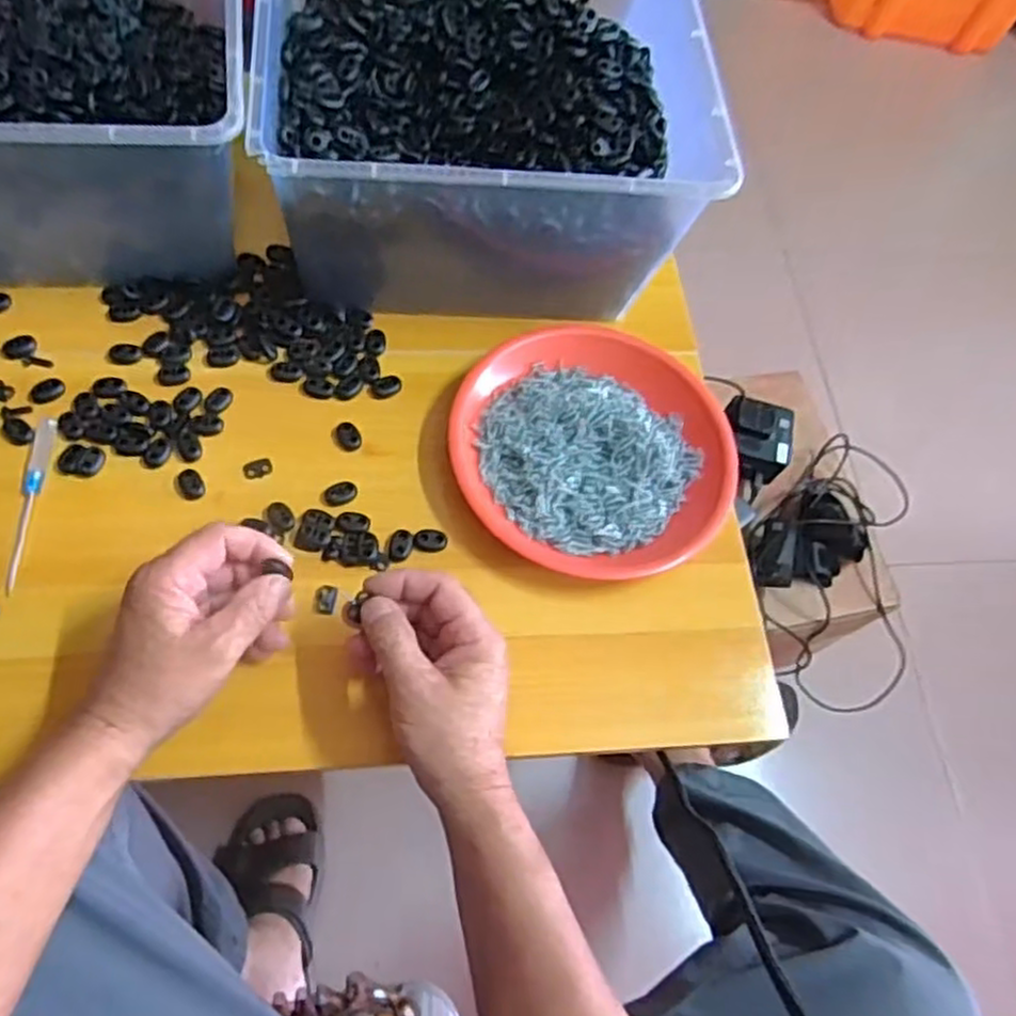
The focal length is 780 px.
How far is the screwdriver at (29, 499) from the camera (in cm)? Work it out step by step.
Edges: (53, 418), (4, 591)
True span parallel to the image plane ≈ 11.5 cm
Apparent span = √((53 − 4)² + (591 − 418)²) = 180 px
Depth = focal length × true span / apparent span = 780 × 11.5 / 180 = 49.8 cm
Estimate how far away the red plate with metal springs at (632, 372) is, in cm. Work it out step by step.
Edges: (446, 452), (737, 452)
True span parallel to the image plane ≈ 19.9 cm
Apparent span = 737 − 446 = 291 px
Depth = focal length × true span / apparent span = 780 × 19.9 / 291 = 53.3 cm
